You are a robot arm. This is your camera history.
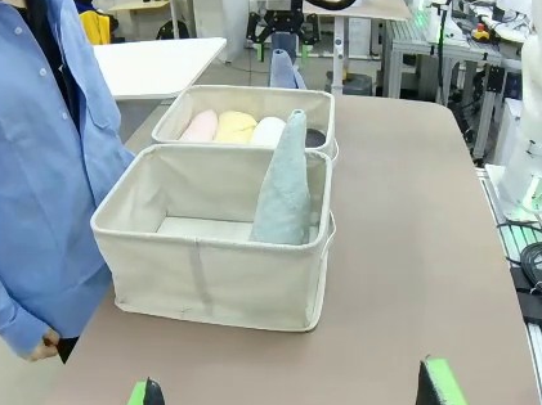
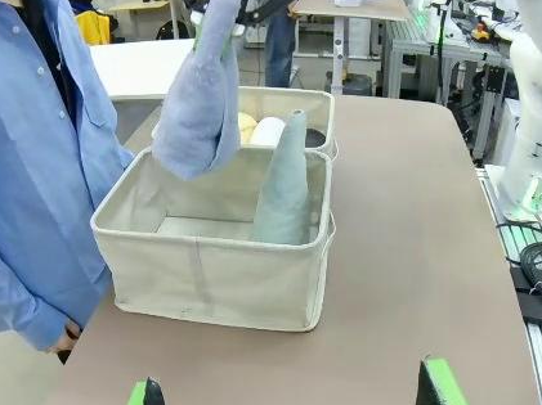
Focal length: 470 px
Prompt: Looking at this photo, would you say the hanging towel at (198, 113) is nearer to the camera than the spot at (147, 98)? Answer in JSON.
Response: {"answer": true}

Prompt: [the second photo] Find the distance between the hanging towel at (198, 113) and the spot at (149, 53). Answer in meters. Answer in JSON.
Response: {"answer_m": 1.356}

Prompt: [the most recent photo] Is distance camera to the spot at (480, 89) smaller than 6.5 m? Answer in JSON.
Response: {"answer": true}

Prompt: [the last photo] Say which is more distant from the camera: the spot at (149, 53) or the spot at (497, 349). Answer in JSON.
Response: {"answer": "spot at (149, 53)"}

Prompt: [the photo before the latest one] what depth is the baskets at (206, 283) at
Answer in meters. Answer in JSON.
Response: {"answer_m": 0.544}

